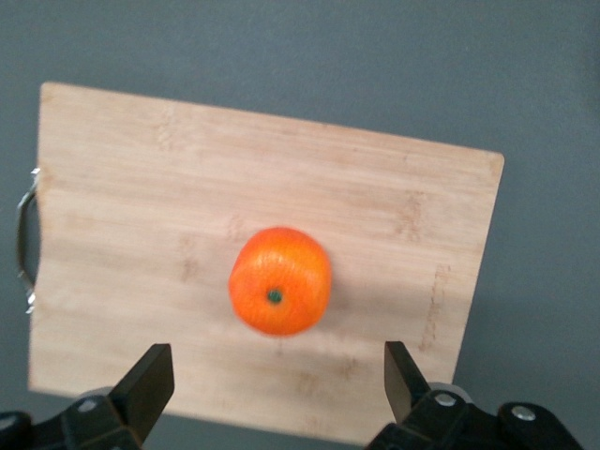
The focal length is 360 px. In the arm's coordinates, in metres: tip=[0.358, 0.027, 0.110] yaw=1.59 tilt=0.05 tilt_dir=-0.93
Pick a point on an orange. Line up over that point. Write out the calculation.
Orange: at (279, 278)
Spot straight below the gripper: (289, 322)
Error right in the picture ~ -0.005 m
Error up in the picture ~ 0.026 m
Picture right, in the arm's axes = (cos(yaw), sin(yaw)) = (cos(1.59), sin(1.59)) = (-0.019, 1.000)
Picture up, in the arm's axes = (-sin(yaw), cos(yaw)) = (-1.000, -0.019)
Move = error right * picture right + error up * picture up = -0.005 * (-0.019, 1.000) + 0.026 * (-1.000, -0.019) = (-0.026, -0.005) m
Goal = tip + move = (0.358, 0.027) + (-0.026, -0.005) = (0.332, 0.022) m
Length of the move = sqrt((-0.026)**2 + (-0.005)**2) = 0.026 m
Lined up already (within 0.02 m)? 0.026 >= 0.02, so no
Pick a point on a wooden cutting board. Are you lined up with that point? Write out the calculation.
Wooden cutting board: at (157, 187)
Spot straight below the gripper: (289, 322)
Error right in the picture ~ -0.098 m
Error up in the picture ~ 0.082 m
Picture right, in the arm's axes = (cos(yaw), sin(yaw)) = (cos(1.59), sin(1.59)) = (-0.019, 1.000)
Picture up, in the arm's axes = (-sin(yaw), cos(yaw)) = (-1.000, -0.019)
Move = error right * picture right + error up * picture up = -0.098 * (-0.019, 1.000) + 0.082 * (-1.000, -0.019) = (-0.080, -0.100) m
Goal = tip + move = (0.358, 0.027) + (-0.080, -0.100) = (0.278, -0.073) m
Length of the move = sqrt((-0.080)**2 + (-0.100)**2) = 0.128 m
Lined up (within 0.02 m)? 0.128 >= 0.02, so no
